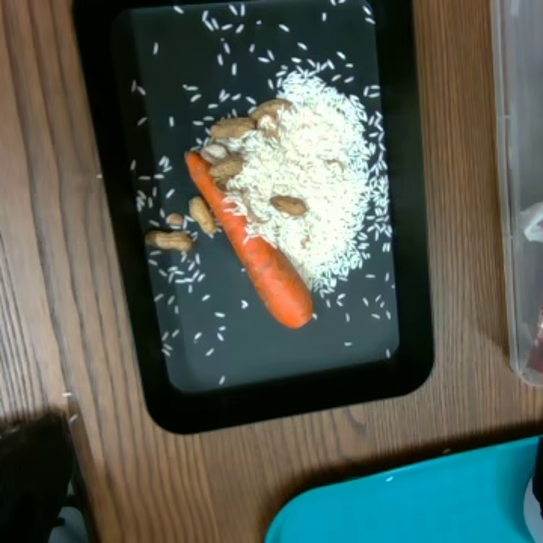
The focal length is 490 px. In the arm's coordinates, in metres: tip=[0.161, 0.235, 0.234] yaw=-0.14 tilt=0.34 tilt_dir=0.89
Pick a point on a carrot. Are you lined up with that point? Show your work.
Carrot: pixel (281, 288)
Spot straight below the gripper: (238, 265)
Offset right in the image ≈ 0.026 m
Offset up in the image ≈ -0.012 m
Image right, in the arm's axes = (cos(yaw), sin(yaw)) = (cos(-0.14), sin(-0.14)) = (0.990, -0.140)
Image up, in the arm's axes = (-sin(yaw), cos(yaw)) = (0.140, 0.990)
Move = offset right * image right + offset up * image up = 0.026 * (0.990, -0.140) + (-0.012) * (0.140, 0.990) = (0.024, -0.016) m
New position = tip + move = (0.161, 0.235) + (0.024, -0.016) = (0.185, 0.219) m
Length of the move = sqrt(0.024^2 + (-0.016)^2) = 0.029 m
Lined up (within 0.02 m)? 0.029 >= 0.02, so no
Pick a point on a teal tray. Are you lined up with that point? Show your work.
Teal tray: pixel (448, 498)
Spot straight below the gripper: (238, 265)
Offset right in the image ≈ 0.166 m
Offset up in the image ≈ -0.191 m
Image right, in the arm's axes = (cos(yaw), sin(yaw)) = (cos(-0.14), sin(-0.14)) = (0.990, -0.140)
Image up, in the arm's axes = (-sin(yaw), cos(yaw)) = (0.140, 0.990)
Move = offset right * image right + offset up * image up = 0.166 * (0.990, -0.140) + (-0.191) * (0.140, 0.990) = (0.138, -0.212) m
New position = tip + move = (0.161, 0.235) + (0.138, -0.212) = (0.299, 0.023) m
Length of the move = sqrt(0.138^2 + (-0.212)^2) = 0.253 m
Lined up (within 0.02 m)? 0.253 >= 0.02, so no
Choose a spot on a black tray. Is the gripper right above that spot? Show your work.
Black tray: pixel (358, 356)
Spot straight below the gripper: (238, 265)
Offset right in the image ≈ 0.086 m
Offset up in the image ≈ -0.068 m
Image right, in the arm's axes = (cos(yaw), sin(yaw)) = (cos(-0.14), sin(-0.14)) = (0.990, -0.140)
Image up, in the arm's axes = (-sin(yaw), cos(yaw)) = (0.140, 0.990)
Move = offset right * image right + offset up * image up = 0.086 * (0.990, -0.140) + (-0.068) * (0.140, 0.990) = (0.076, -0.079) m
New position = tip + move = (0.161, 0.235) + (0.076, -0.079) = (0.237, 0.156) m
Length of the move = sqrt(0.076^2 + (-0.079)^2) = 0.110 m
Lined up (within 0.02 m)? 0.110 >= 0.02, so no
